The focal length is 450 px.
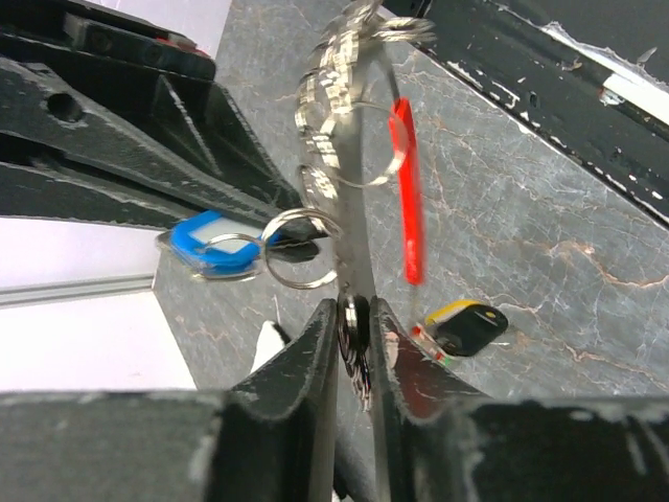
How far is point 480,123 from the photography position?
0.384 m

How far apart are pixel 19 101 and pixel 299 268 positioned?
18.68 inches

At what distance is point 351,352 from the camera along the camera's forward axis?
0.437ft

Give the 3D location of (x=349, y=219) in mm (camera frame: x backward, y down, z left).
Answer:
(-134, -9, -5)

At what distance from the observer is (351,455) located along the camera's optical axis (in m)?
0.540

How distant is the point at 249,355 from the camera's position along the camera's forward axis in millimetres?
704

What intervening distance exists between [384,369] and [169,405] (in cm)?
6.1

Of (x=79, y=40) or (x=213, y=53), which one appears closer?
(x=79, y=40)

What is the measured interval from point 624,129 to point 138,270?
0.950m

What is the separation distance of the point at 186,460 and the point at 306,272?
21.61 inches

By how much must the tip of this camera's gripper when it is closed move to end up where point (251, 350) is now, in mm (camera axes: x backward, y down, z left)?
(-551, 134, 133)

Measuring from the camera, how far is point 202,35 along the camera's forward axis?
2.360 ft

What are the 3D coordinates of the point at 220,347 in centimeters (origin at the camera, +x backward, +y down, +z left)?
(-77.5, 16.4, 19.2)

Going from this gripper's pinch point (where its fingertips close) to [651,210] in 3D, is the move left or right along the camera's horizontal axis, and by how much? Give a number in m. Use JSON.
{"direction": "right", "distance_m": 0.208}

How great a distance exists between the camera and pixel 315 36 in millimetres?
541

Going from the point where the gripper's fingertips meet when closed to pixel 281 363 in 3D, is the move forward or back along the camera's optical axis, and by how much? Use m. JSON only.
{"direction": "back", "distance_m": 0.055}

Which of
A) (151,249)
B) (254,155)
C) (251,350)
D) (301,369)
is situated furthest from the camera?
(151,249)

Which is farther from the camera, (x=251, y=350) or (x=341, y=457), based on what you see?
(x=251, y=350)

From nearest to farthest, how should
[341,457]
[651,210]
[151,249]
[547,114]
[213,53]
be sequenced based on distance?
[651,210]
[547,114]
[341,457]
[213,53]
[151,249]

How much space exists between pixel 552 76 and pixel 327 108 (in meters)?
0.281

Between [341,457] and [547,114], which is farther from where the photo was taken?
[341,457]

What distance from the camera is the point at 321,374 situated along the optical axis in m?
0.088

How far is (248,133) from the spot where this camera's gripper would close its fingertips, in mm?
75

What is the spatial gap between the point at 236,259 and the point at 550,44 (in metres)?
0.328

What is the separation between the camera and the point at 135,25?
16.0 centimetres

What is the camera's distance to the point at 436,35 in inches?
16.17

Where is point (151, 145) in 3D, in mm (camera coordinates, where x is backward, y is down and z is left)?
(-132, -30, 52)
